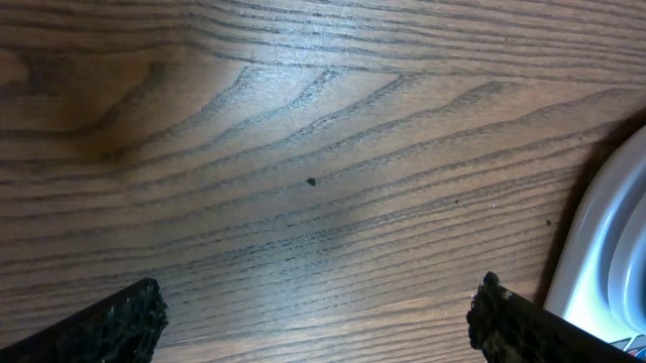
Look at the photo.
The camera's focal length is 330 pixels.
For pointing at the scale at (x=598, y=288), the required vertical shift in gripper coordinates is down.
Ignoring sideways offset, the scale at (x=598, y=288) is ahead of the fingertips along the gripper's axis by 7.6 centimeters.
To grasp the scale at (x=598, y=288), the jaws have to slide right.
